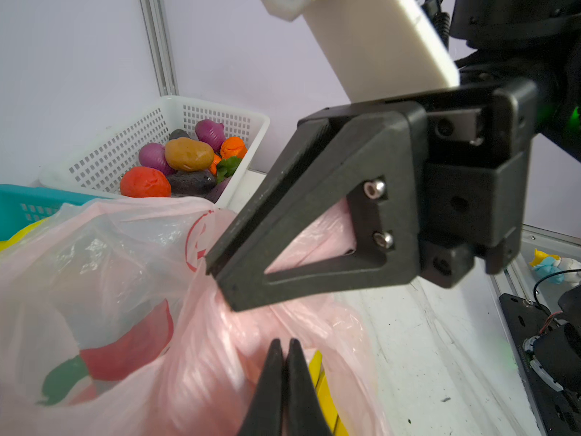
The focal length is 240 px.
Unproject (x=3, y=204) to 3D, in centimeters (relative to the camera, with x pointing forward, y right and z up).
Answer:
(30.1, -36.1, 1.6)

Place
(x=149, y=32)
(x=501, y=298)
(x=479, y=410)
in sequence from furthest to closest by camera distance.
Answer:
(x=149, y=32), (x=501, y=298), (x=479, y=410)

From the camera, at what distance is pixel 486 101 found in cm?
7.7

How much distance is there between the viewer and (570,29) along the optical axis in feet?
0.339

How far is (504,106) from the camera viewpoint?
72 mm

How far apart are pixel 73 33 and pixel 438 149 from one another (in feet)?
1.777

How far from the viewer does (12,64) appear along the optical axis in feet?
1.034

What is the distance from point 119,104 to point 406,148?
22.84 inches

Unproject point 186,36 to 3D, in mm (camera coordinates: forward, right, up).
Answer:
(505, -217, 355)

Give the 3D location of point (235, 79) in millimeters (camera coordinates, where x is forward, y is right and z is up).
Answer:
(534, -122, 284)

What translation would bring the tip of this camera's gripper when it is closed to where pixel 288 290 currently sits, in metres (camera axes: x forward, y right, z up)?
(0.002, 0.001, 0.023)

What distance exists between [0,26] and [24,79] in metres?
0.056

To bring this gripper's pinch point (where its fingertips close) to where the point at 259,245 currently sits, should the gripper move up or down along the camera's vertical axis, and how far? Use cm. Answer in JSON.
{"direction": "up", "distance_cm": 4.1}

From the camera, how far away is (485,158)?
0.266 feet

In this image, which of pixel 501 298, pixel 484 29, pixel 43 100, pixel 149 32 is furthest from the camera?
pixel 149 32

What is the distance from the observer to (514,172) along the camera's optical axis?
0.079 metres

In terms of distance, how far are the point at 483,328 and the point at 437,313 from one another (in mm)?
67

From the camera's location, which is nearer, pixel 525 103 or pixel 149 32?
pixel 525 103

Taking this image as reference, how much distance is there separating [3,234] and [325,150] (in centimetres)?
44.0

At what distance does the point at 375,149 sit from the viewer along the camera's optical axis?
83 millimetres

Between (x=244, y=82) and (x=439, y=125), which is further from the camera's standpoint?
(x=244, y=82)

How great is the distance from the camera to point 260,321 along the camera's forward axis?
0.334ft

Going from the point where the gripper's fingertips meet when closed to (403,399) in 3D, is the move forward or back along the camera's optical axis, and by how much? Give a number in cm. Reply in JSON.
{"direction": "forward", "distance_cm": 20.0}

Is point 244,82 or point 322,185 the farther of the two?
point 244,82

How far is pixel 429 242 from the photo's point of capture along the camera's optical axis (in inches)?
3.84

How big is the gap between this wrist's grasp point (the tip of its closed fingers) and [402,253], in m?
0.061
